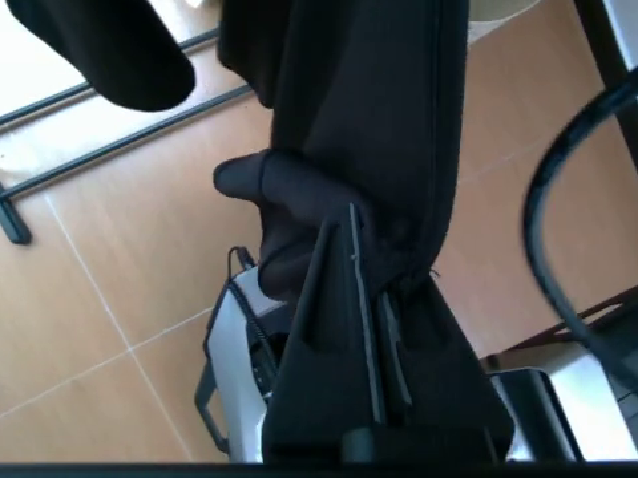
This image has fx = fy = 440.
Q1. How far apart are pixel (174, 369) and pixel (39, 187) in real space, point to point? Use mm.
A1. 563 millimeters.

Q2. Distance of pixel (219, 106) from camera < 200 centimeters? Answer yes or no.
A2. Yes.

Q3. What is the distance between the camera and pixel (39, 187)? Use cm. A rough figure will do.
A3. 106 centimeters.

